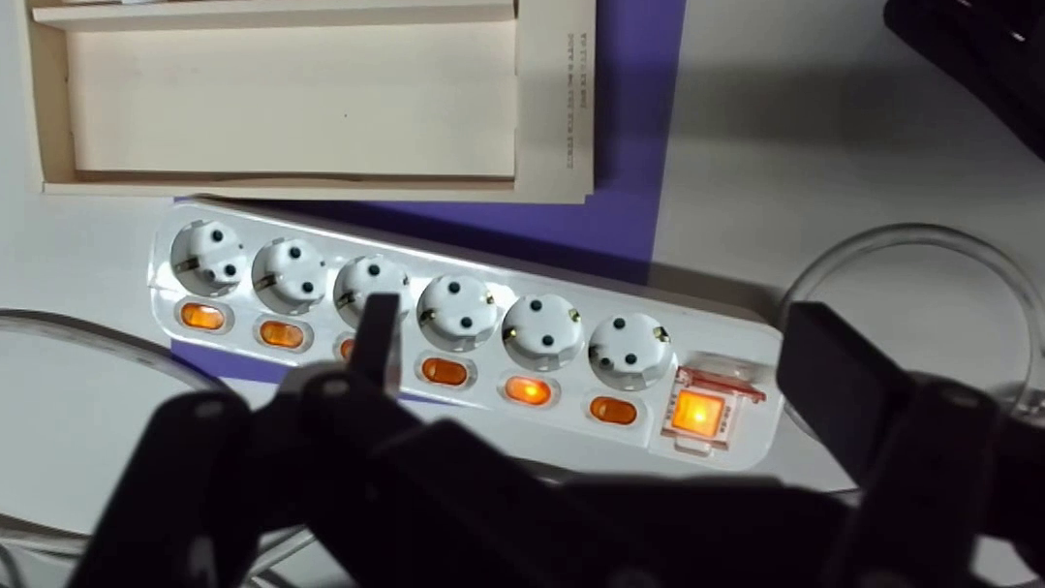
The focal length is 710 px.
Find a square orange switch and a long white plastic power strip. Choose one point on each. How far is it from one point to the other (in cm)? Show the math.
Square orange switch: at (696, 413), depth ≈ 33.9 cm
Long white plastic power strip: at (489, 355), depth ≈ 34.4 cm
Offset in the image plane ≈ 10.2 cm
Depth offset = 34.4 − 33.9 = 0.5 cm
Total distance = √(offset in the image plane² + depth offset²) = √(10.2² + 0.5²) = 10.2 cm
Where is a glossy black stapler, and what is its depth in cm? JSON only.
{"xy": [991, 46], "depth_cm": 30.2}
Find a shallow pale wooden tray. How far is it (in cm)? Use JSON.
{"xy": [542, 114], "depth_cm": 33.4}
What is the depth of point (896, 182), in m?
0.35
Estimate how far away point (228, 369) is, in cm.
40.0
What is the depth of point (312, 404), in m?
0.11
